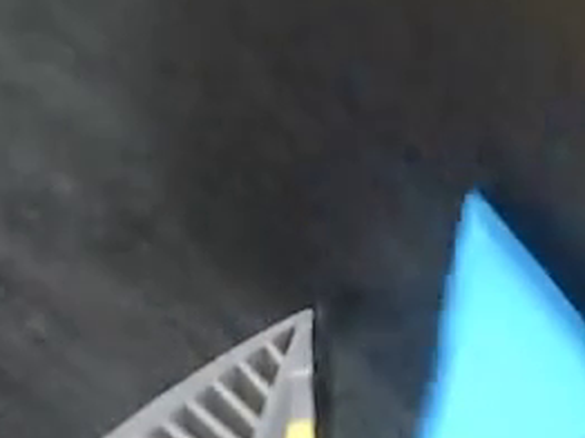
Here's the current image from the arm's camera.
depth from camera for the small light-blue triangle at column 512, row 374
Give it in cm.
11.5 cm

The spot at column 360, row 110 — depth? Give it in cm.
12.1 cm

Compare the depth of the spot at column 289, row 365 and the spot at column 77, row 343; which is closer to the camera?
the spot at column 289, row 365

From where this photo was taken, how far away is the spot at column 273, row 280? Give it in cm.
13.2 cm

